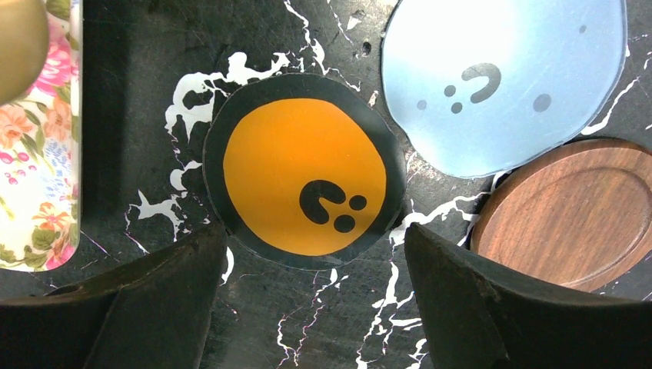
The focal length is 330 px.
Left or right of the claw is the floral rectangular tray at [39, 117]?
My answer: left.

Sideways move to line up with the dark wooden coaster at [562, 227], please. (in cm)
About 11.4 cm to the right.

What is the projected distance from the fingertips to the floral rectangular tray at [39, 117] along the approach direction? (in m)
0.014 m along the approach axis.

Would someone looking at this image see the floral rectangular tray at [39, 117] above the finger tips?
Yes.

